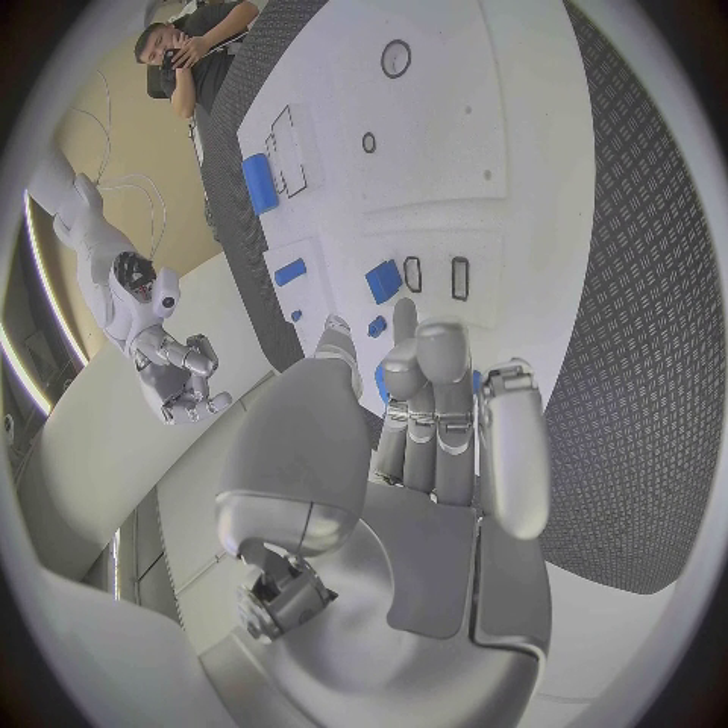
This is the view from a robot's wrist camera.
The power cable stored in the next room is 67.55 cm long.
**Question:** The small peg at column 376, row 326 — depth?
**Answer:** Its depth is about 197 mm.

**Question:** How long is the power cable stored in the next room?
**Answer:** The power cable is 67.55 cm long.

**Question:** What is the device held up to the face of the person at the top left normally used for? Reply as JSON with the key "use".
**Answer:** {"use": "taking photos or videos"}

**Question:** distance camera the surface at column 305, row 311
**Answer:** The surface at column 305, row 311 sits about 282 mm away.

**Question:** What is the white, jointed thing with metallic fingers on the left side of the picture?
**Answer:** A robot arm and hand

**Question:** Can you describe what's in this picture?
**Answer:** A fisheye view shows a grey robotic hand reaching over a white board with dark-outlined shapes and blue pieces, with another robot arm to the left and a person in dark clothing in the background.

